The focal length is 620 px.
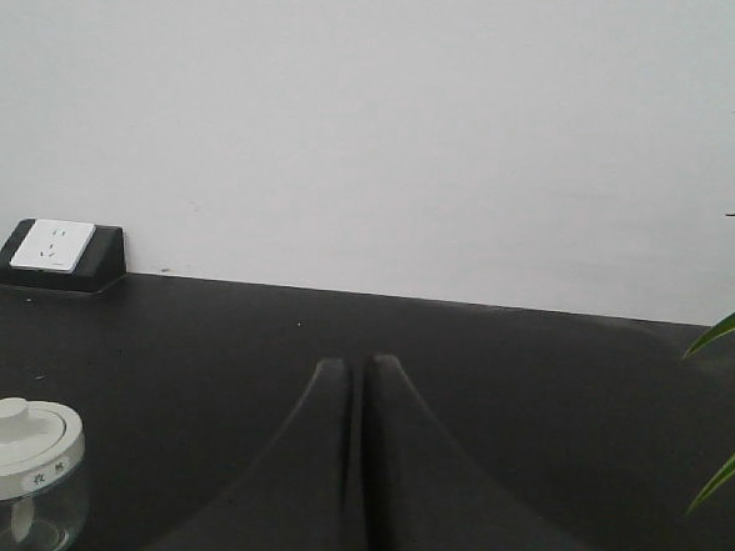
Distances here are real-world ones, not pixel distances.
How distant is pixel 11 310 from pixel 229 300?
0.847 ft

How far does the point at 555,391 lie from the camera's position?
0.660 m

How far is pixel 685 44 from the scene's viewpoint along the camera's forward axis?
74.9cm

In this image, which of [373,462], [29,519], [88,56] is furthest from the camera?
[88,56]

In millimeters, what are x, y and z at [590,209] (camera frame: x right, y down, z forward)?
(296, -89, 827)

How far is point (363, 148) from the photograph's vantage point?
817 mm

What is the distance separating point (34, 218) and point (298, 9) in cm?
48.8

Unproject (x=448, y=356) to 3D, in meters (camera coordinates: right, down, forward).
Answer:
(0.092, 0.092, 0.713)

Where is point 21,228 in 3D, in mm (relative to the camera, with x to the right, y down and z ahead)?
(-487, -67, 869)

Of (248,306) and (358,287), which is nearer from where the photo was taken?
(248,306)

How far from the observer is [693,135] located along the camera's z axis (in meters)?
0.788

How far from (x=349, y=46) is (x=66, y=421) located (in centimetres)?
55.7

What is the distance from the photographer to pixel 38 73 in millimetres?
817

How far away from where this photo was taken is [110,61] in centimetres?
80.3

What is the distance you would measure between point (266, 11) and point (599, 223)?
1.680 feet

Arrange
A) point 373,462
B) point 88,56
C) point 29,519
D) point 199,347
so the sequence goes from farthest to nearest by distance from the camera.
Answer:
point 88,56, point 199,347, point 29,519, point 373,462

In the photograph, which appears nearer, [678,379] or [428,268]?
[678,379]

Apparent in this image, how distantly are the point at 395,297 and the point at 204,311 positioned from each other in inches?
10.35

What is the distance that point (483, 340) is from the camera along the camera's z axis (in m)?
0.761

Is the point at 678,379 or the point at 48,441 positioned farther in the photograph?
the point at 678,379

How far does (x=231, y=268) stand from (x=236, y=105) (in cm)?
23.2

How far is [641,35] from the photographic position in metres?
0.747

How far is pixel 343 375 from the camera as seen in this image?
0.365 feet
